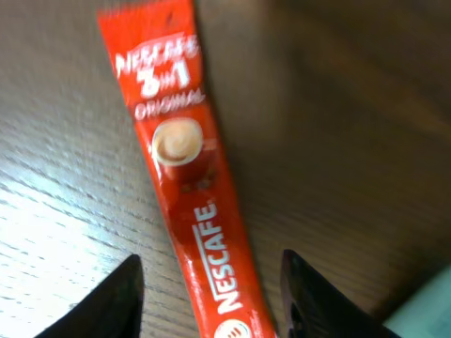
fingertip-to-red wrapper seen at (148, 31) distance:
9.0 cm
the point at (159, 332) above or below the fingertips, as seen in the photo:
Below
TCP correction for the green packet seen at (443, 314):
Right: 9.9 cm; down: 3.7 cm
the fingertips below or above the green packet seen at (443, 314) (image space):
Above
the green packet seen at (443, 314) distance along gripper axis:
1.8 cm
